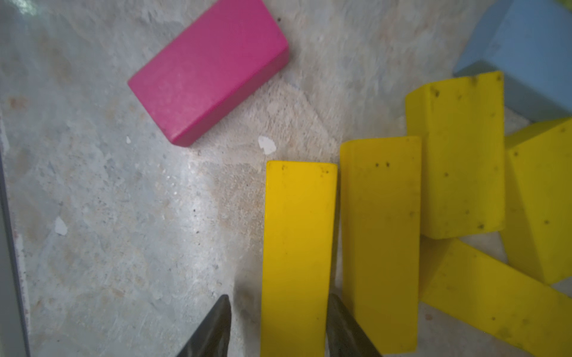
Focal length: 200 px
**If fog creeps into the image from the top edge, which of the yellow building block at <453, 109> or the yellow bar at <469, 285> is swallowed first?**
The yellow building block.

**On a round trip from its current spot to the yellow building block at <453, 109> and back, does the gripper's return leg head left in the camera view?**
Yes.

**Relative to the yellow bar, is steering to the left a move away from or toward it?**
Away from.

**Starting from the centre of the picture, which direction leads toward the yellow building block at <453, 109>, right or left?**
Right.

**Could the gripper sweep through the whole right half of the photo and hit the yellow bar?**
Yes.

